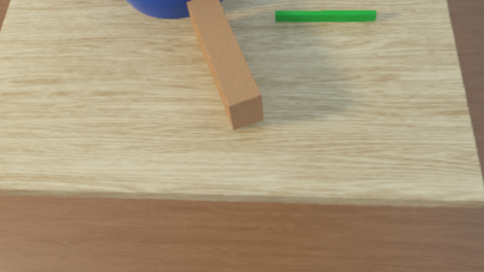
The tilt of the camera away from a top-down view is 26 deg.
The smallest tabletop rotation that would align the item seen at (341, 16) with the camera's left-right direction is 4 deg.
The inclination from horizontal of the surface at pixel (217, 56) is 0 deg.
